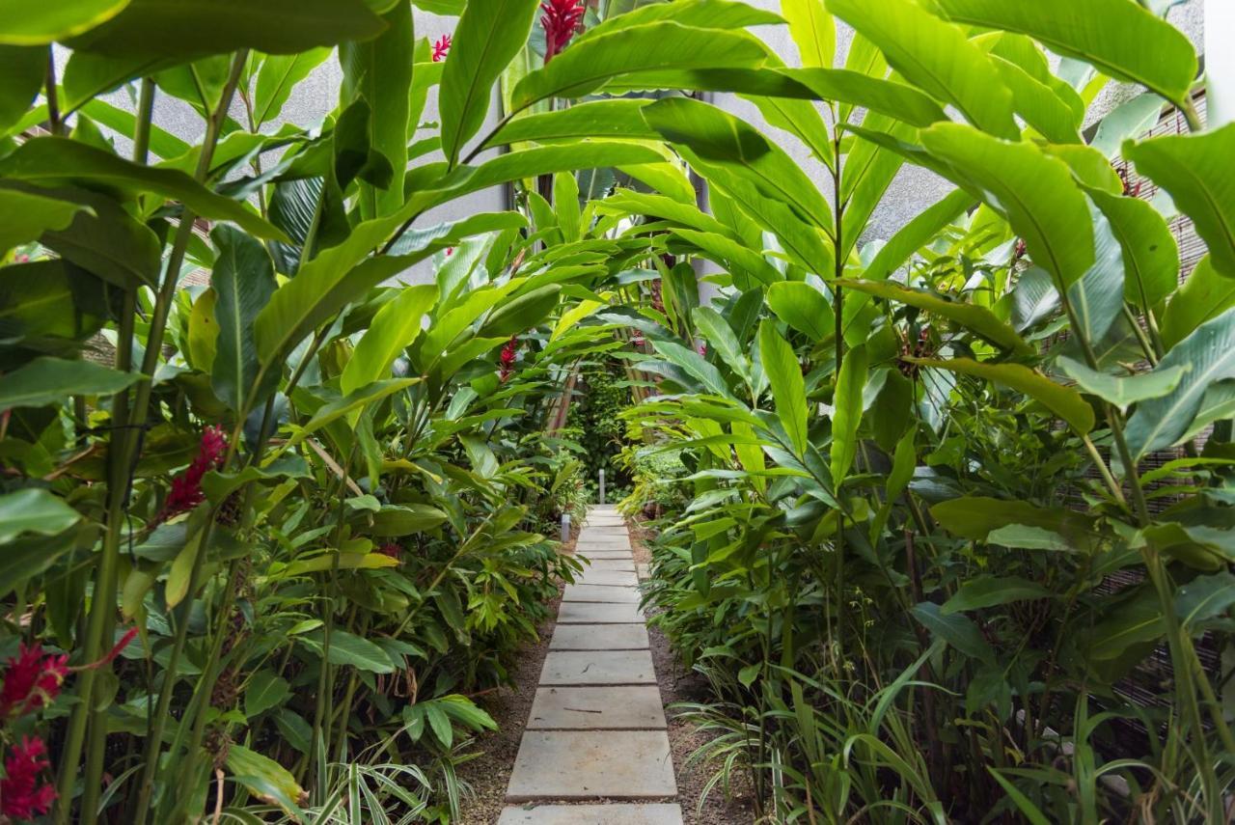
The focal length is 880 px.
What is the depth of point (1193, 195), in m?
1.429
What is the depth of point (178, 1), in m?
1.153
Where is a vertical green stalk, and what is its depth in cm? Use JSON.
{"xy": [840, 363], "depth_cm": 235.2}
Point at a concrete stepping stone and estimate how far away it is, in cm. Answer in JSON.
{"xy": [593, 766], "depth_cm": 363.2}
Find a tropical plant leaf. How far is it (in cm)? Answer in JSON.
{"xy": [945, 310], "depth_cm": 160.0}
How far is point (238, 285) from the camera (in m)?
1.700
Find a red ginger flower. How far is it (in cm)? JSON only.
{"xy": [194, 476], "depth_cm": 149.7}
